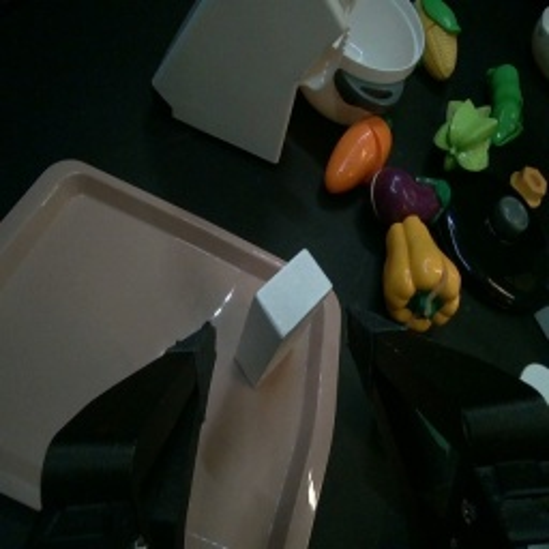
point (71, 337) depth from viewpoint:
21 cm.
the pale pink tray @ (129, 324) depth from viewpoint:
22 cm.
the yellow pepper @ (419, 269) depth from viewpoint:
22 cm.
the orange carrot @ (357, 153) depth from viewpoint:
28 cm.
point (236, 324) depth from viewpoint:
23 cm.
point (282, 378) depth from viewpoint:
23 cm.
point (37, 363) distance to camera:
20 cm.
